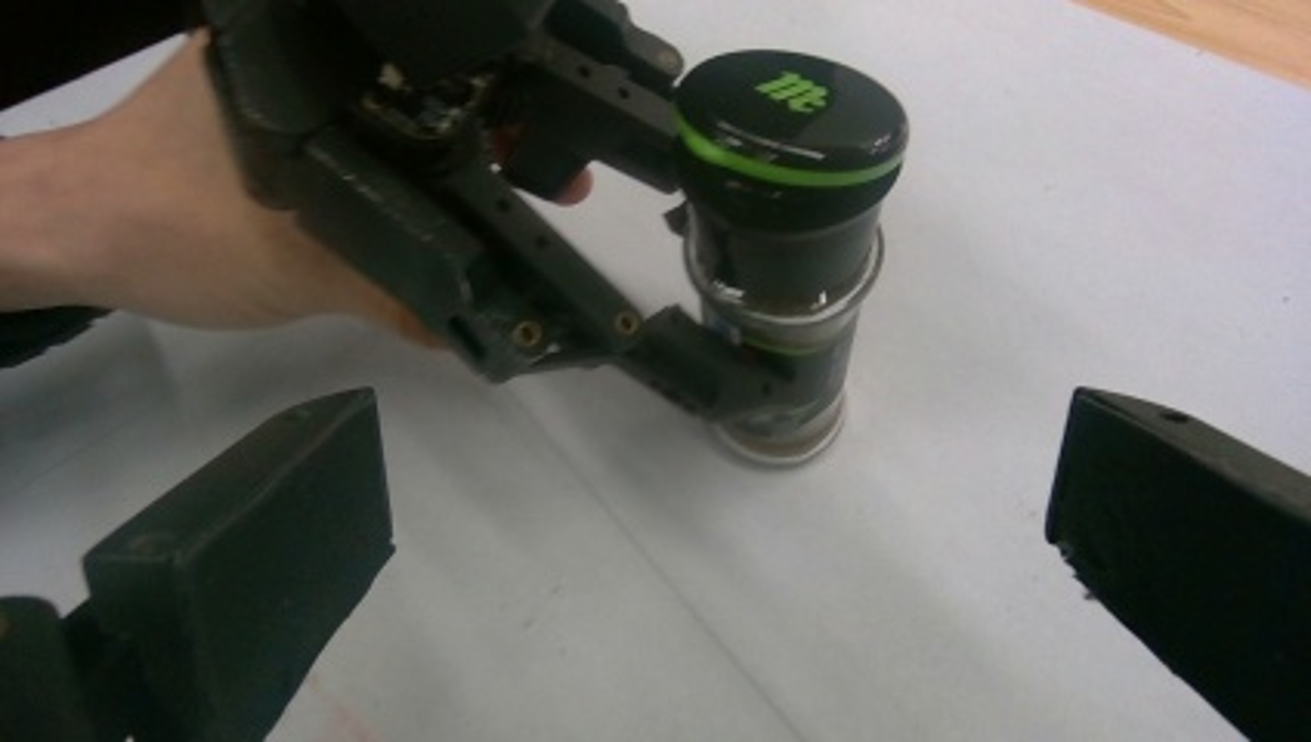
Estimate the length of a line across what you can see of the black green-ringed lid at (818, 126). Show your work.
Real span ≈ 3.8 cm
Edges: (680, 92), (905, 148)
Apparent span = √((905 − 680)² + (148 − 92)²) = 232 px
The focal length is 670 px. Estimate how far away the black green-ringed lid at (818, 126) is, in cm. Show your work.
Depth = focal length × real span ÷ apparent span = 670 × 3.8 ÷ 232 = 11.0 cm
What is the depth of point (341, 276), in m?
0.150
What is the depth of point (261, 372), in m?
0.240
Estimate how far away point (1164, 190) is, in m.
0.235
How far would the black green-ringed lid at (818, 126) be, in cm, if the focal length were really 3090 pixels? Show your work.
Depth = focal length × real span ÷ apparent span = 3090 × 3.8 ÷ 232 = 50.6 cm
